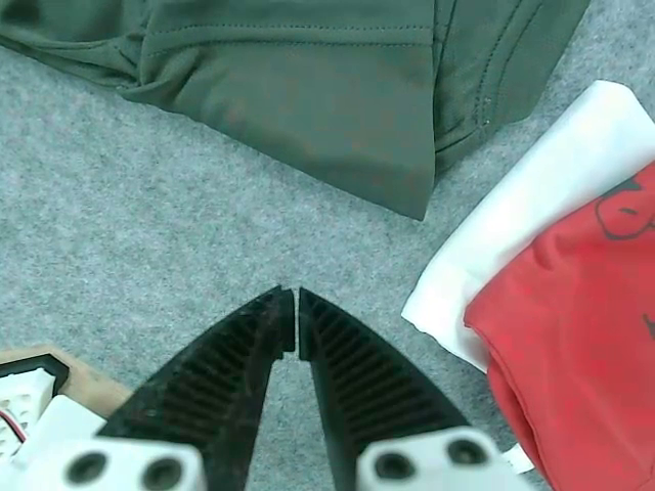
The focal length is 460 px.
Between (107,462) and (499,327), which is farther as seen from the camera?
(499,327)

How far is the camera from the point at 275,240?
23.1 cm

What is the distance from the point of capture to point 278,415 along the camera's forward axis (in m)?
0.27

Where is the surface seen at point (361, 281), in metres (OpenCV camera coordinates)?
(0.021, 0.022, 0.244)

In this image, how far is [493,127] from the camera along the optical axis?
22.0 centimetres

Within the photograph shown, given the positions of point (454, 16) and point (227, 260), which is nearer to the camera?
point (454, 16)

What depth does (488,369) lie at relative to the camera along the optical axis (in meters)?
0.22

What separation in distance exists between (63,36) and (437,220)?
0.18m

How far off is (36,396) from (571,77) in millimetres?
302

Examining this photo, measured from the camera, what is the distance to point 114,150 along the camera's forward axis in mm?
210

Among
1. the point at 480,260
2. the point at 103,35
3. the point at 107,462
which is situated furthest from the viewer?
the point at 480,260

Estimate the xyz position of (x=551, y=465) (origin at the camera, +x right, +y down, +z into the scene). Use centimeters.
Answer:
(11.1, 11.0, 22.6)

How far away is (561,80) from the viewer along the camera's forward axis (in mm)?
216

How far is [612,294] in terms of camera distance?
226mm

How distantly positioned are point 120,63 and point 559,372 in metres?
0.24

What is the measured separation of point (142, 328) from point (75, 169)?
0.09 meters

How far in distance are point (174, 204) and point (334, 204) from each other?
76mm

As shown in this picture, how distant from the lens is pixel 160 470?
0.239ft

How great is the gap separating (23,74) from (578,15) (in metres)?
0.23

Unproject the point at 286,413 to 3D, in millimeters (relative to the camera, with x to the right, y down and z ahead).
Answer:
(-21, 100, 269)

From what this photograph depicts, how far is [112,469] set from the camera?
7.1cm

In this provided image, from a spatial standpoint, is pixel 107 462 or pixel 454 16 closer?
pixel 107 462

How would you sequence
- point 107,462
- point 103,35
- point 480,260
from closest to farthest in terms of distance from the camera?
1. point 107,462
2. point 103,35
3. point 480,260
